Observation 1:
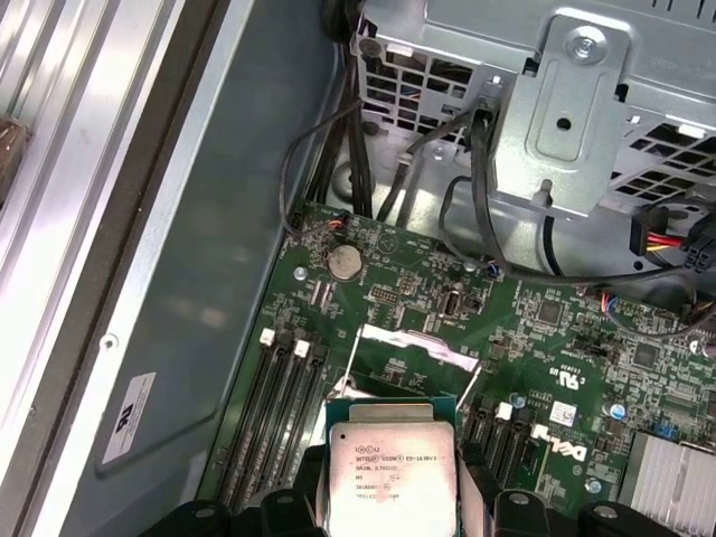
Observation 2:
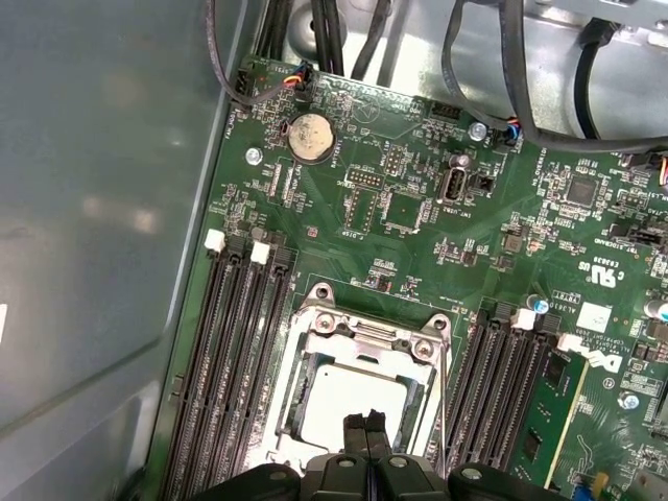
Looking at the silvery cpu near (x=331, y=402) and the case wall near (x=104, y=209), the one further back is the silvery cpu.
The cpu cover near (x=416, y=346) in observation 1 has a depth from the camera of 25.8 centimeters.
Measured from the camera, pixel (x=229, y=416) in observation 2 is 19.8 centimeters away.
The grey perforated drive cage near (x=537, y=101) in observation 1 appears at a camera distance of 18.6 centimeters.
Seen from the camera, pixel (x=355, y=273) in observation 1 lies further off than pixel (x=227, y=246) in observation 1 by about 6.7 centimeters.
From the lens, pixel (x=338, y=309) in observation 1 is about 26.2 centimeters away.
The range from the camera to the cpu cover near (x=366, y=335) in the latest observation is 18.7 centimeters.
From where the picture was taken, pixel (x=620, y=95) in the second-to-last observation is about 19.0 centimeters away.
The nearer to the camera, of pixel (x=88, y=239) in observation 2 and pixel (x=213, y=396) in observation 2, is pixel (x=88, y=239) in observation 2.
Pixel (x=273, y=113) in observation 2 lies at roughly 18.7 centimeters from the camera.
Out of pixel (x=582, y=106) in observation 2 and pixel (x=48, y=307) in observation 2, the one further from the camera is pixel (x=582, y=106) in observation 2.
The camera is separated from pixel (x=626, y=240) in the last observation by 18.2 centimeters.
